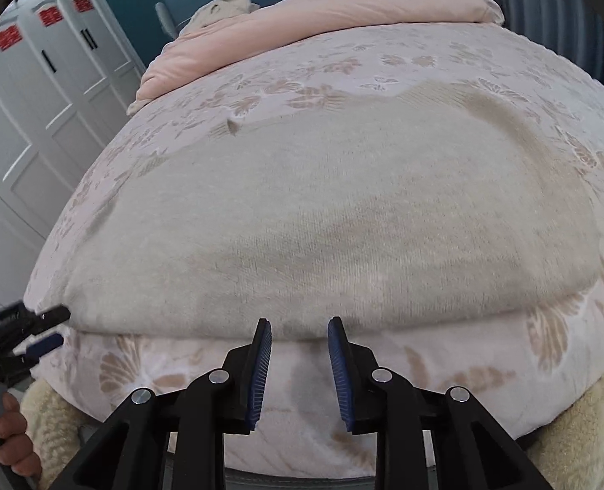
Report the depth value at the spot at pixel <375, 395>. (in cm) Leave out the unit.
6.9

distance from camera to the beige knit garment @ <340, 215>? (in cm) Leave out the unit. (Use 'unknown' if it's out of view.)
17.1

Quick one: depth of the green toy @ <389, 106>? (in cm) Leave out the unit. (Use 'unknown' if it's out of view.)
unknown

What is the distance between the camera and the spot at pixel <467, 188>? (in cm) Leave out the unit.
13.8

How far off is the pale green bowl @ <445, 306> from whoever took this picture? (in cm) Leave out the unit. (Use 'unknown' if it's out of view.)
unknown

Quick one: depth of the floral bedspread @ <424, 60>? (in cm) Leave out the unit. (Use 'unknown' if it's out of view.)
37.9

